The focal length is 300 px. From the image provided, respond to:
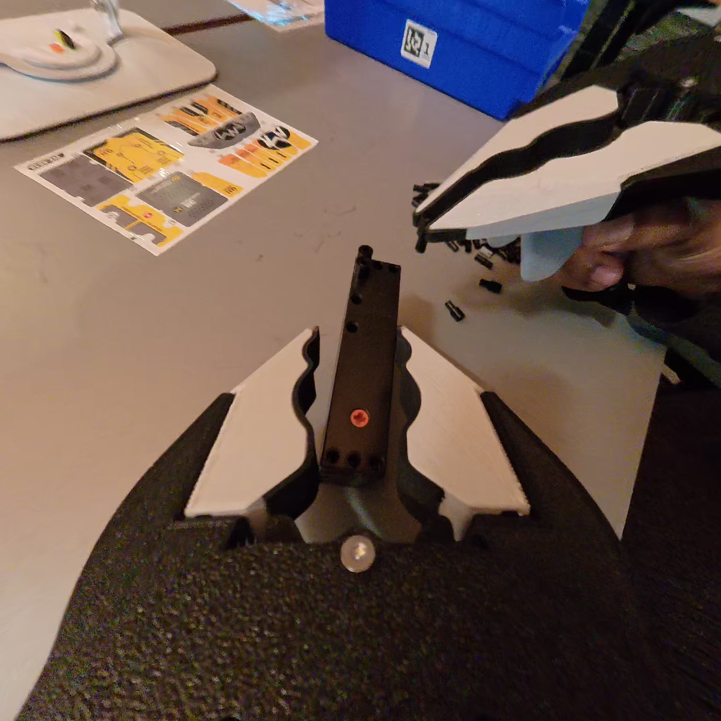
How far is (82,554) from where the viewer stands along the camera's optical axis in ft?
0.42

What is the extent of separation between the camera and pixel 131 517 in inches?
2.39

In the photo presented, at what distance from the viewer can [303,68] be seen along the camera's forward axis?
352 mm

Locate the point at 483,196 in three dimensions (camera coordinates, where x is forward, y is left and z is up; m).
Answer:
(0.116, -0.047, 0.063)

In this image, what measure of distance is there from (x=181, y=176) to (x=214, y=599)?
0.29 meters

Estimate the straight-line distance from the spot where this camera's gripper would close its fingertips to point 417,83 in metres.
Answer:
0.41

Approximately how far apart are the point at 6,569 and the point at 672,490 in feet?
1.08

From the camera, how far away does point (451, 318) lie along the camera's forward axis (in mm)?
220

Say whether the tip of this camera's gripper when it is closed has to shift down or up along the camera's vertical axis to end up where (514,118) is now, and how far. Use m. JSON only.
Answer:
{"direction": "up", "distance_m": 0.095}

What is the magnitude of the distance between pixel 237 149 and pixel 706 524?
410 mm

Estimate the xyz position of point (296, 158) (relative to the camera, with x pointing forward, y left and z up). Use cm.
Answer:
(27.4, 5.8, 18.3)

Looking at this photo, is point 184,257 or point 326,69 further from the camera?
point 326,69

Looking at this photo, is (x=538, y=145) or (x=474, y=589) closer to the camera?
(x=474, y=589)

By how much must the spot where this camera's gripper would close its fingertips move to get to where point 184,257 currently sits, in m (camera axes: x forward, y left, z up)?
(0.053, 0.119, 0.055)

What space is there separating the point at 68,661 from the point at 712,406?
1.077 ft

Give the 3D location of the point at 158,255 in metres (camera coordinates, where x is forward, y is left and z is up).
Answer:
(0.202, 0.135, 0.070)

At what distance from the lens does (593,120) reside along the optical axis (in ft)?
0.41

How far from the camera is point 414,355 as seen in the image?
113 millimetres

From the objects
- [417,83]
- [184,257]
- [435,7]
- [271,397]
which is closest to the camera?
[271,397]

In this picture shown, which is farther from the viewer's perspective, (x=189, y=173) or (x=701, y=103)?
(x=189, y=173)

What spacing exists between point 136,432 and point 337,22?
0.52 m

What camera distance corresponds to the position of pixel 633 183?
102 mm

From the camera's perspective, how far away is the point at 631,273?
190 mm

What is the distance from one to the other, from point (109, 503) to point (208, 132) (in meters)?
0.30

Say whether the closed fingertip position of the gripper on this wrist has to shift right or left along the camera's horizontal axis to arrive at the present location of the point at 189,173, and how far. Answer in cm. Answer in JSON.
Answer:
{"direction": "left", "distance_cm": 13.7}

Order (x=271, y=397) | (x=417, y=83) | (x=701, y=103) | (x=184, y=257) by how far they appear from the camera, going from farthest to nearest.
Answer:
(x=417, y=83)
(x=184, y=257)
(x=701, y=103)
(x=271, y=397)

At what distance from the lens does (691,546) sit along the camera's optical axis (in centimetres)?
15.2
